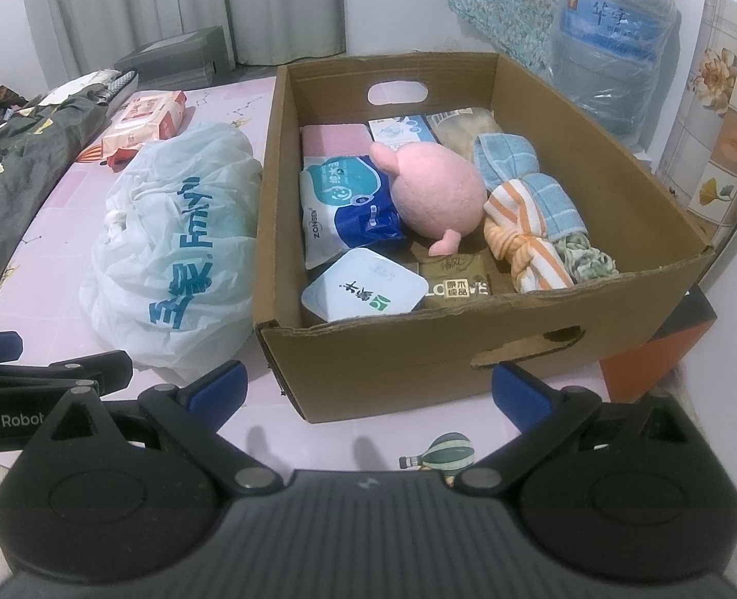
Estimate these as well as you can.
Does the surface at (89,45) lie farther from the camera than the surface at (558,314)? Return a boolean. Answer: true
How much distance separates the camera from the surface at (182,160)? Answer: around 276 mm
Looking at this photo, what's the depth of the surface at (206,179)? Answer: around 270 mm
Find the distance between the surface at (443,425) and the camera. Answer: around 251 mm
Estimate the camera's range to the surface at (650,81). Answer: around 542 mm
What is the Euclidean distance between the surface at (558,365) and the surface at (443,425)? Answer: around 91 mm
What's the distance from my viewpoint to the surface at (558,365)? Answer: around 247 mm
